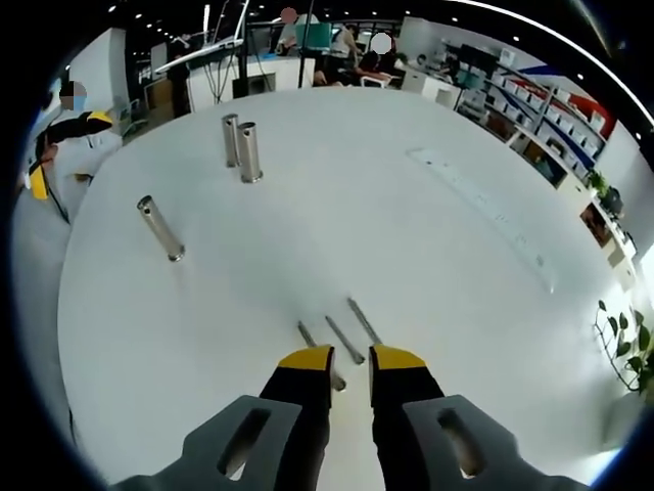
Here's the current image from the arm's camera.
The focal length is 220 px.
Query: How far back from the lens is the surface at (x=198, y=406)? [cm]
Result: 8.7 cm
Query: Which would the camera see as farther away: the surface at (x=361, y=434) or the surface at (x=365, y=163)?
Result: the surface at (x=365, y=163)
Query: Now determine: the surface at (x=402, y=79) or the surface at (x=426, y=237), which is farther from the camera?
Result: the surface at (x=402, y=79)
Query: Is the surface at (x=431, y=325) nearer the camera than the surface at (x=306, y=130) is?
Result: yep
